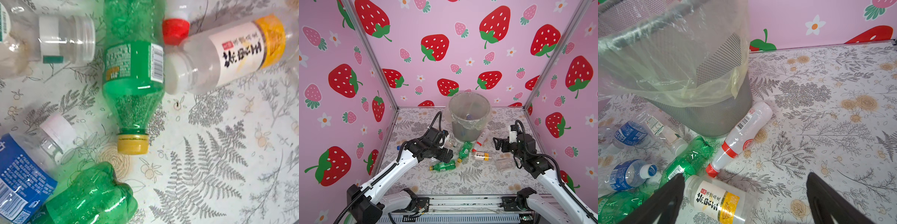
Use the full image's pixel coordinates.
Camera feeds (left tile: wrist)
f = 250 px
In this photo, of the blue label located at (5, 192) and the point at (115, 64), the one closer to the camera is the blue label located at (5, 192).
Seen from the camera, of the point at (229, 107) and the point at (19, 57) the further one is the point at (229, 107).
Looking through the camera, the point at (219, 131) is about 0.329 m away.
